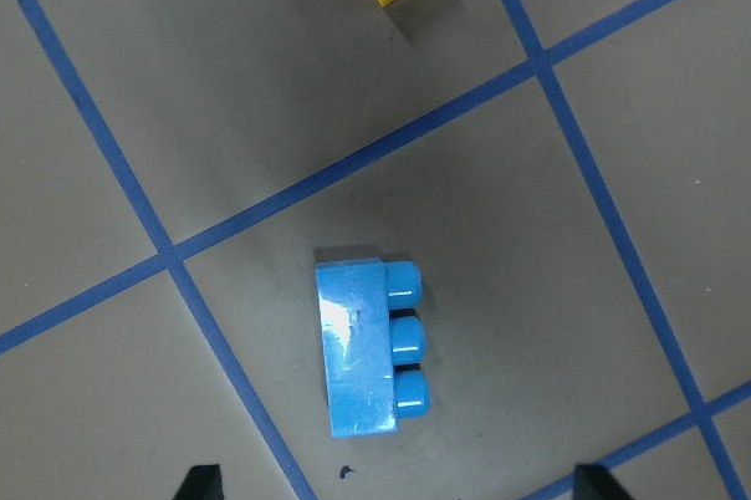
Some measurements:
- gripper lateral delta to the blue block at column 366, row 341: Left: 0.7 centimetres.
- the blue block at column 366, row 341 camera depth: 31.2 centimetres.
